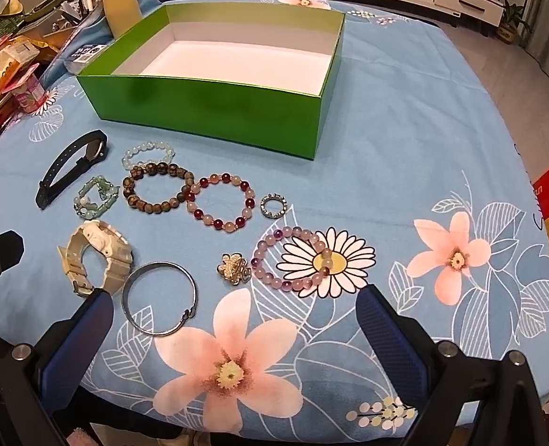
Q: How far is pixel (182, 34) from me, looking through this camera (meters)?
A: 0.376 metres.
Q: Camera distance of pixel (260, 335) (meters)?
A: 0.196 metres.
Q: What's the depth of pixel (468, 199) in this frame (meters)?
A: 0.248 metres.
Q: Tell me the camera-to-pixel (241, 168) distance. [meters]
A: 0.264 metres.
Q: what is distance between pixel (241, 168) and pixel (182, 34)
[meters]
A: 0.297 metres.
